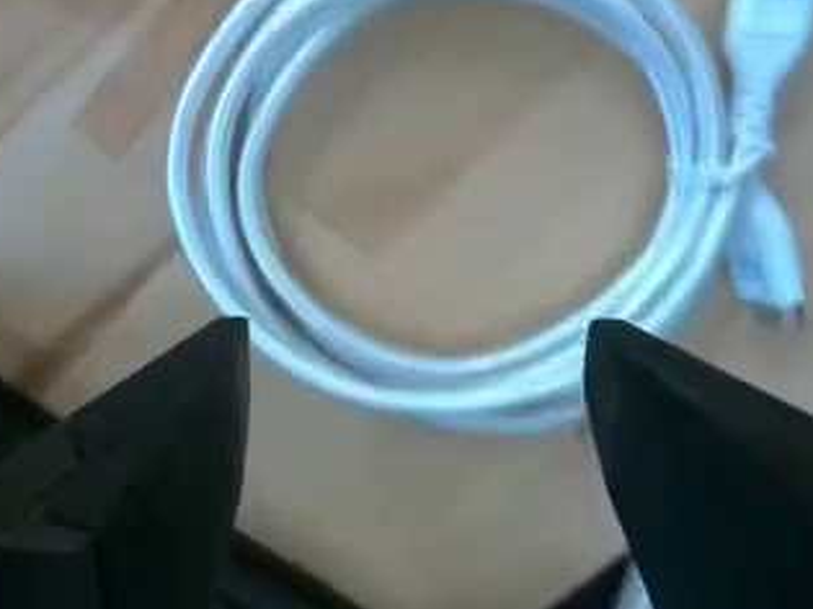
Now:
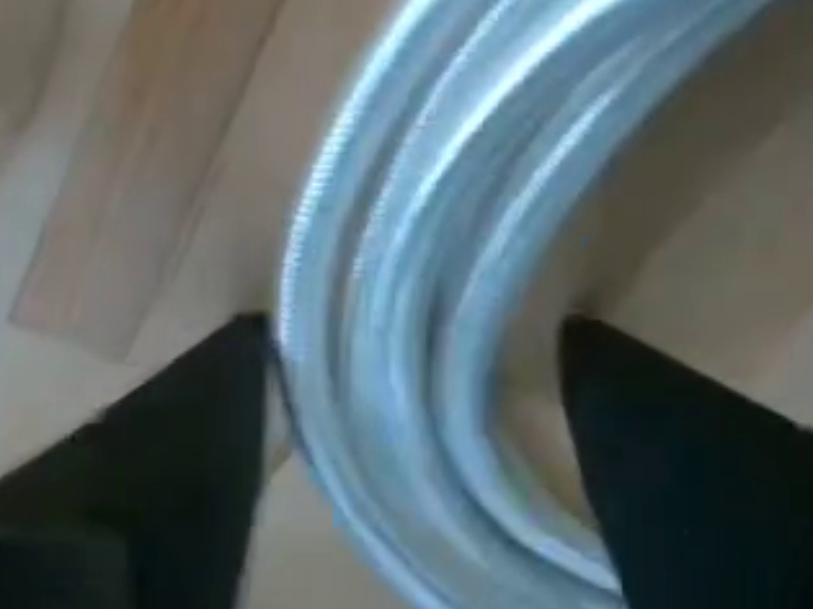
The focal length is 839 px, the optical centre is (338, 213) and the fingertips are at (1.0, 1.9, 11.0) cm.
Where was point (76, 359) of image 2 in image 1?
[95, 156]
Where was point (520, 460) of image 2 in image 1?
[283, 255]
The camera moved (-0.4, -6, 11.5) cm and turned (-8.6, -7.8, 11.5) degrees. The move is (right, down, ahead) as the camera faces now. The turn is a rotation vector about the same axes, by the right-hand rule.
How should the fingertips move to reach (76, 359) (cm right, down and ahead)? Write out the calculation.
In image 1: (95, 156)
Lens distortion: small
Corrected for the turn = (95, 156) rotated by (8.6, 7.8, -11.5) degrees = (192, 70)
Parallax in y = 70 - 359 = -289 px
Pixels from centre = 70 - 213 = -143 px
Depth = (focal length * move down - pixels from centre * move ahead) / parallax = (839 * (-6) - (-143) * 11.5) / (-289) = (-5034 - (-1644.5)) / (-289) = -3389.5 / (-289) = 11.7 cm
Right of the camera = (x - centre x) * depth / focal length = (76 - 338) * 11.7 / 839 = -3.7 cm
Down from the camera = (y - centre y) * depth / focal length = (359 - 213) * 11.7 / 839 = 2.0 cm
From the fingertips = (right, down, depth) - fingertips = (-3.7, 2.0, 11.7) - (1.0, 1.9, 11.0) = (-4.7, 0.1, 0.7) cm
Between the fingers? maybe
